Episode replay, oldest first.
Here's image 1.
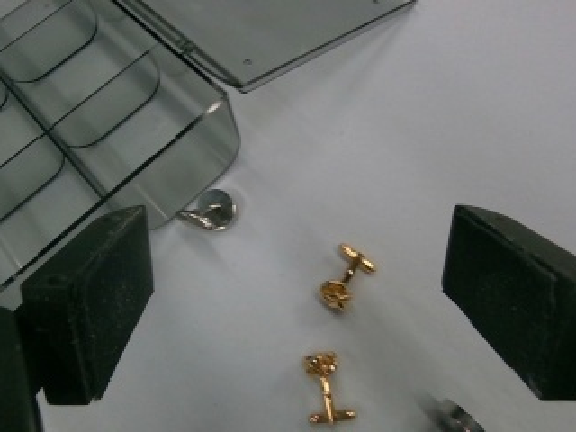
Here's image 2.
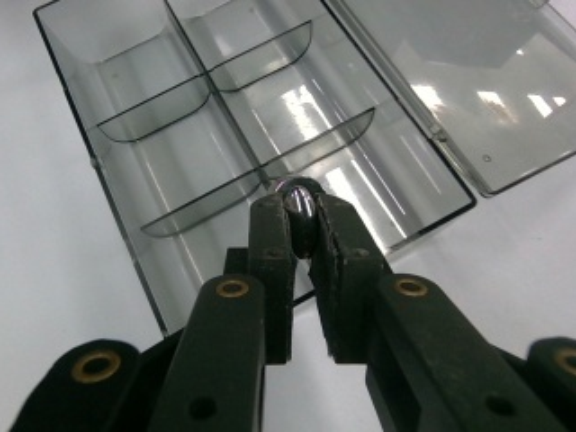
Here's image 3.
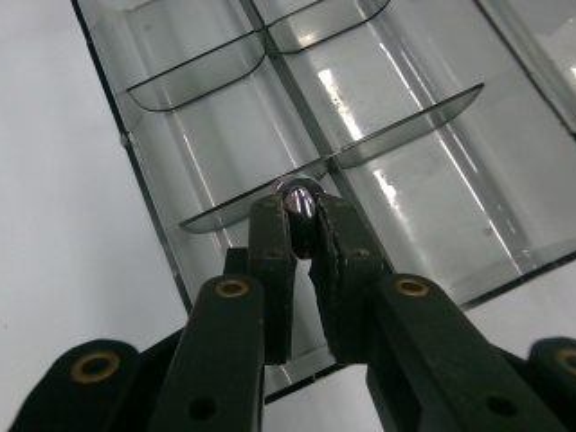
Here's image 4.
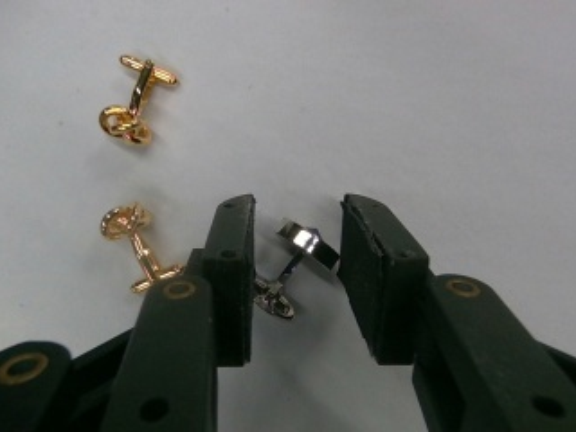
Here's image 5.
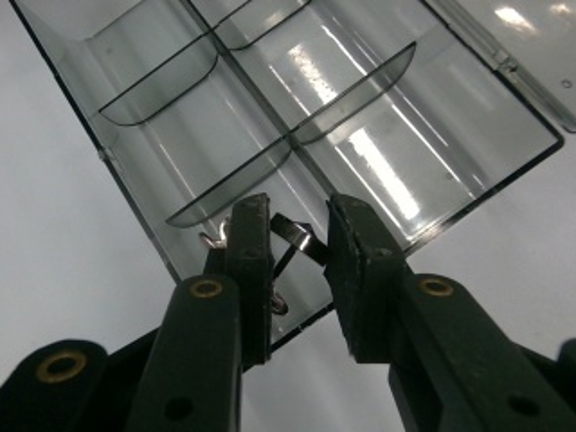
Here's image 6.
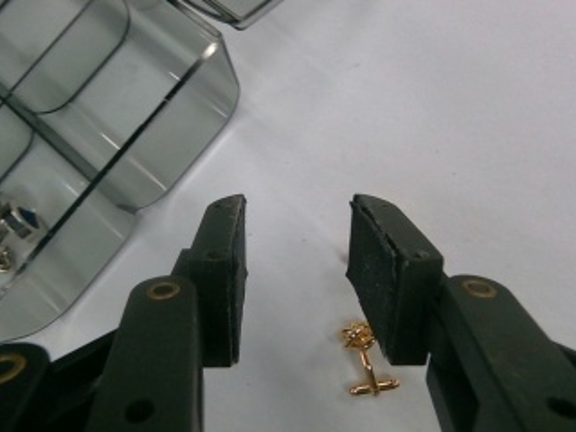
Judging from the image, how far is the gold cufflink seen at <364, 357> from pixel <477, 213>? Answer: I get 6.6 centimeters.
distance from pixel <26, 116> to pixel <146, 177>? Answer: Around 6.2 centimeters.
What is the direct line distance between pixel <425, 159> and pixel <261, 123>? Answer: Somewhere around 6.4 centimeters.
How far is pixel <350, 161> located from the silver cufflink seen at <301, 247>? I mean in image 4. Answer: approx 2.9 centimeters
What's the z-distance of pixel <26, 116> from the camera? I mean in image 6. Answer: Roughly 16.2 centimeters from the viewpoint.
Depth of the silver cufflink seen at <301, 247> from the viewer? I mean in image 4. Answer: 10.9 centimeters.
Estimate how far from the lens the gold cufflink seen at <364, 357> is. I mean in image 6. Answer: The gold cufflink seen at <364, 357> sits about 13.6 centimeters away.
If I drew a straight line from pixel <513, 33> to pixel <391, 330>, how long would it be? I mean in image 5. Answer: Approximately 15.7 centimeters.
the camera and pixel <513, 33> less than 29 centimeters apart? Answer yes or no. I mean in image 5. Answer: yes
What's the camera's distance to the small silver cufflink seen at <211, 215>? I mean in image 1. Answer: 17.5 centimeters, roughly.
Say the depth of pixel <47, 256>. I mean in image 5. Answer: Roughly 18.2 centimeters.
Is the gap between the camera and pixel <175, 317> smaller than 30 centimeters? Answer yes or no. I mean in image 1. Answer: yes
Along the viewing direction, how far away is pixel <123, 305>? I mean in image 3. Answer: Maybe 15.7 centimeters.
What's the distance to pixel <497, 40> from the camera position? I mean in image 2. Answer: Somewhere near 21.6 centimeters.
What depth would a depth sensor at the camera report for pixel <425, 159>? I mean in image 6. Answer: Estimated at 14.9 centimeters.
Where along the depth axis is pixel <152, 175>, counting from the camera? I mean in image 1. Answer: Pixel <152, 175> sits about 17.9 centimeters away.
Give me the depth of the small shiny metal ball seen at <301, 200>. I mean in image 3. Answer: About 9.7 centimeters from the camera.
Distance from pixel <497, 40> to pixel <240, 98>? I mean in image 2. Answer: The distance is about 14.5 centimeters.
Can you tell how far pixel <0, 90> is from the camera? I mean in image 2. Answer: 22.6 centimeters.
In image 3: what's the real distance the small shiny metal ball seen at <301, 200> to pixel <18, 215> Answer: Around 14.2 centimeters.
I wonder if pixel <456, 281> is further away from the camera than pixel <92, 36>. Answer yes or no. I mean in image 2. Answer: no
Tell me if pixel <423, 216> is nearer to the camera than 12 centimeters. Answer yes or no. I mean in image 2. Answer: no
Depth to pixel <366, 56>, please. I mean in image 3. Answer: Roughly 17.0 centimeters from the viewpoint.
